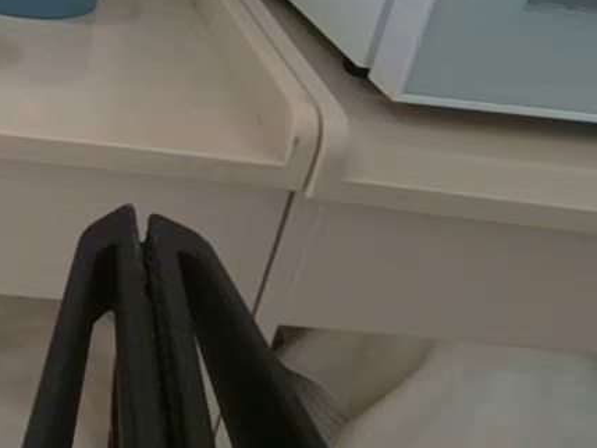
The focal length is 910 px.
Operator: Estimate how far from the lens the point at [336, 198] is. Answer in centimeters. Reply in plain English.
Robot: It's roughly 51.5 cm from the lens.
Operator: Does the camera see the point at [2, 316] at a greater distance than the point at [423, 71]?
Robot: Yep
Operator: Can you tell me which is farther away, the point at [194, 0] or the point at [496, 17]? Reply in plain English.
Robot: The point at [194, 0] lies farther out.
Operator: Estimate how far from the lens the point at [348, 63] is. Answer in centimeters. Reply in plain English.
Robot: Close to 66.1 cm.
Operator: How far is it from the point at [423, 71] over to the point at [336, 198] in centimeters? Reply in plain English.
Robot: My estimate is 12.1 cm.
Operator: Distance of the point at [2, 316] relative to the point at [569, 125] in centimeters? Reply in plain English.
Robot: 44.5 cm
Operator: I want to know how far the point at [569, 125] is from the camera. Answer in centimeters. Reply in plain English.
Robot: The point at [569, 125] sits about 67.9 cm away.
